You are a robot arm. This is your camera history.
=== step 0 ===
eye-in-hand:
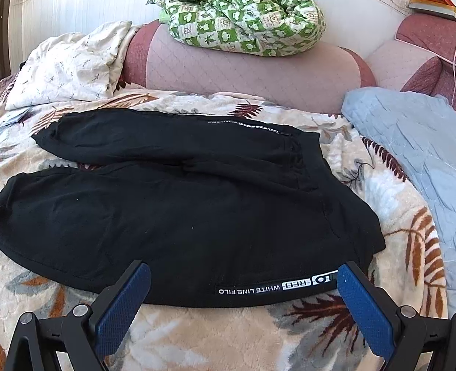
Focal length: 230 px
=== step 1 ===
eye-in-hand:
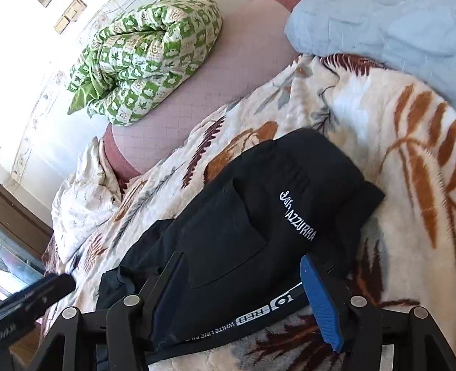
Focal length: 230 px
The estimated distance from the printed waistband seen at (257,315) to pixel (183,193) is 0.263 m.
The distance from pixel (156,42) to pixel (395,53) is 0.442 m.
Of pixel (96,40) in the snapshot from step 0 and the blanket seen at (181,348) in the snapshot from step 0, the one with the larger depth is pixel (96,40) in the snapshot from step 0.
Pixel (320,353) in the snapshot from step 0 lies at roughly 0.141 m from the camera.
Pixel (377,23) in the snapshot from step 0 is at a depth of 0.599 m.
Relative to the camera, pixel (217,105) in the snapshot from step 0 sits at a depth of 0.511 m.
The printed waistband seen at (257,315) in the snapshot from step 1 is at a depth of 0.153 m.
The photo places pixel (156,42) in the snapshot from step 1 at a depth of 0.399 m.
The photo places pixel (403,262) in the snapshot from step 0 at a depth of 0.192 m.
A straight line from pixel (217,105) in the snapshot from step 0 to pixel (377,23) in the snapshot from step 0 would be 0.799 m long.
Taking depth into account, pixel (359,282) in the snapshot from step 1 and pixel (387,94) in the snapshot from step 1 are 0.140 m apart.
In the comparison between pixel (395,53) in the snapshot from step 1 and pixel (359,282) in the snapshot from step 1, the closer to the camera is pixel (359,282) in the snapshot from step 1.
